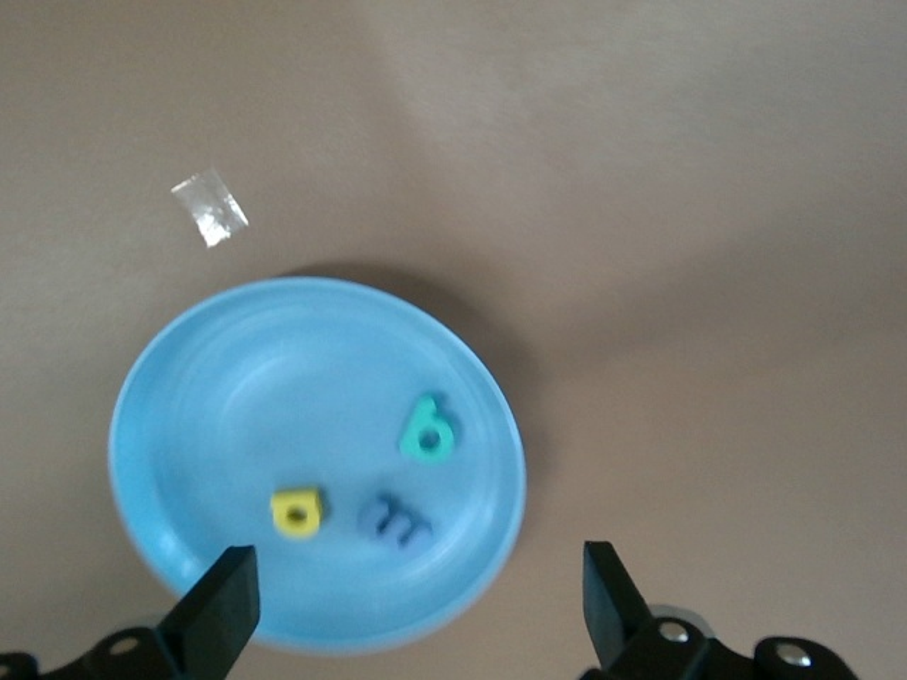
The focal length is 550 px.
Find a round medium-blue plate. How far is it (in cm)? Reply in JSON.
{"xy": [199, 411], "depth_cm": 27.1}
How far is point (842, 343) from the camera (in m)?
0.269
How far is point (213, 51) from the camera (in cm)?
23.3
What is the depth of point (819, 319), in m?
0.265
